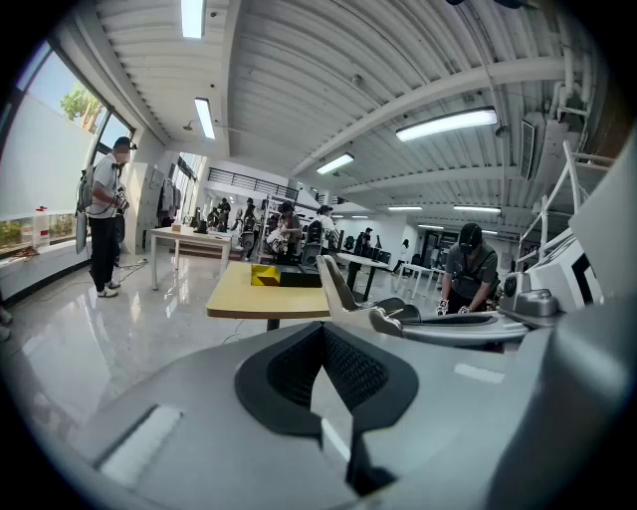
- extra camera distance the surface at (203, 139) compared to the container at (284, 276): 3.17m
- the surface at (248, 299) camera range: 0.95m
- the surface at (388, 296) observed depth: 5.53m
